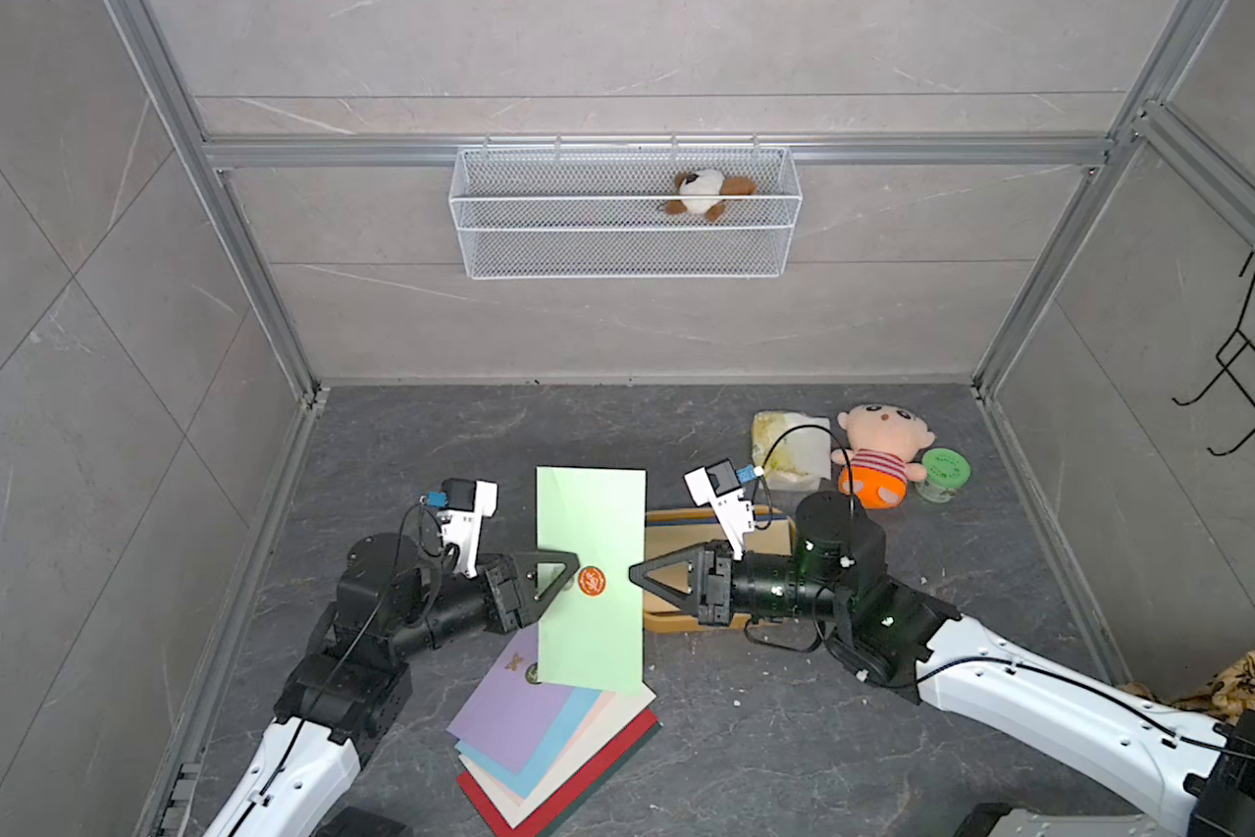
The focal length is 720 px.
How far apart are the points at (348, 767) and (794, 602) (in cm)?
38.0
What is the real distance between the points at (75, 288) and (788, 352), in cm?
99.6
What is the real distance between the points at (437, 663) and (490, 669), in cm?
7.1
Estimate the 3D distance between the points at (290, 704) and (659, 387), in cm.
82.0
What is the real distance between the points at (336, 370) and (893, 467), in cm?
93.0
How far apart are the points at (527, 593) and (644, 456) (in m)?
0.518
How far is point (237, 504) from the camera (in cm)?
105.6
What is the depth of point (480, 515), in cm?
66.7
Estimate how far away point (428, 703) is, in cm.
88.3
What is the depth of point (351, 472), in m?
1.119
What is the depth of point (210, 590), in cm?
103.1
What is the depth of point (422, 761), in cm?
83.9
